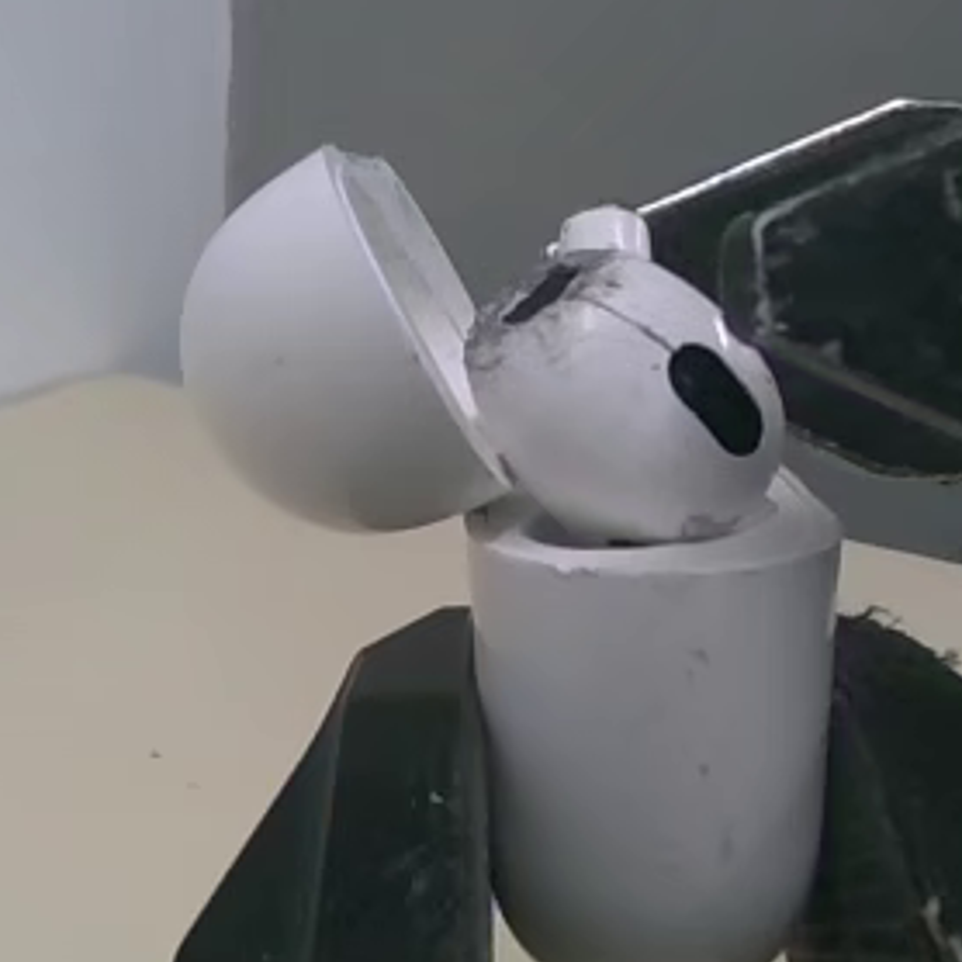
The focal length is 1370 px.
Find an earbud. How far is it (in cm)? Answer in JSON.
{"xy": [621, 399], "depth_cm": 6.7}
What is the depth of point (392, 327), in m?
0.067
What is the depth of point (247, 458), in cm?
7.3
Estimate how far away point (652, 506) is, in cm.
6.9
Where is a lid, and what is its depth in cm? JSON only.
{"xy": [302, 344], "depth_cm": 6.8}
